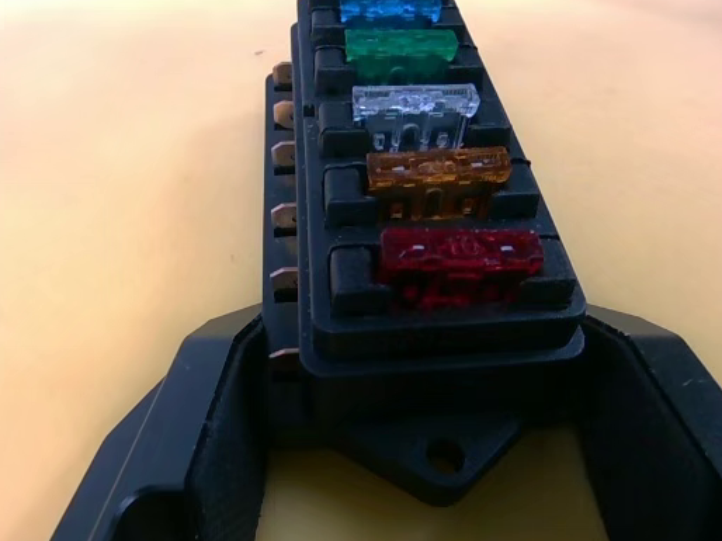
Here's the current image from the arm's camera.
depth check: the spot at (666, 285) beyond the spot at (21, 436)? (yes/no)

Yes.

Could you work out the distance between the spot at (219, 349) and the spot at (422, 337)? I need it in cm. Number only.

2.7

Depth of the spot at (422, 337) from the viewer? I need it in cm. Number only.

7.2

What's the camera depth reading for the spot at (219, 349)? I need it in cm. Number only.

7.3

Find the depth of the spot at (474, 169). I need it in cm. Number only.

8.3

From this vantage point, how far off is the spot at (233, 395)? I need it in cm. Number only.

6.8

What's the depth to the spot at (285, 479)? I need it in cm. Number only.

8.3

